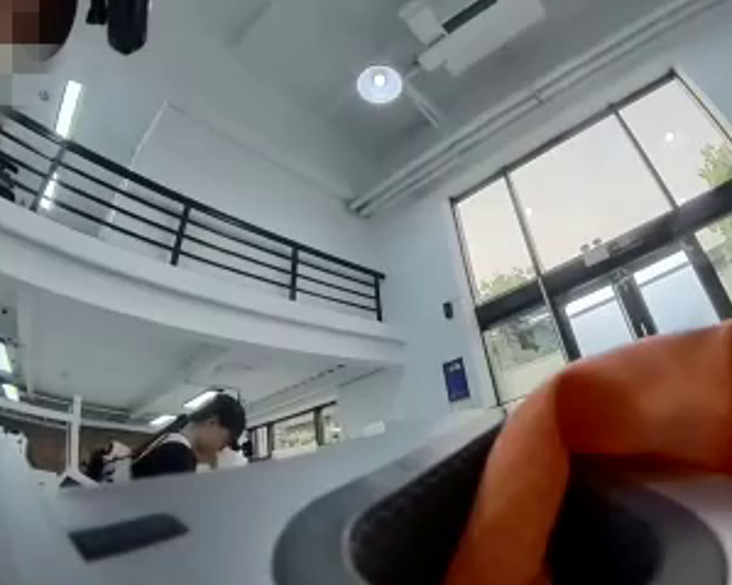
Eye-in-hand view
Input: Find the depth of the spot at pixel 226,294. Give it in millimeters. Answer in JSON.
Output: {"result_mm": 3601}
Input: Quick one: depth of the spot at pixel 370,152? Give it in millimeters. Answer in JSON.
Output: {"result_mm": 6270}
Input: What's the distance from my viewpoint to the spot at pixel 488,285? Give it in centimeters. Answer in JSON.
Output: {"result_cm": 443.0}
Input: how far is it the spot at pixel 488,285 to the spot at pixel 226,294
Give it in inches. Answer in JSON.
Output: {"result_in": 113.6}
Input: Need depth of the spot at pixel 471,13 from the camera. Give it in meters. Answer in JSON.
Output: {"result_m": 2.916}
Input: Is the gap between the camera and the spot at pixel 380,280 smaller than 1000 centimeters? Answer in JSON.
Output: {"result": true}
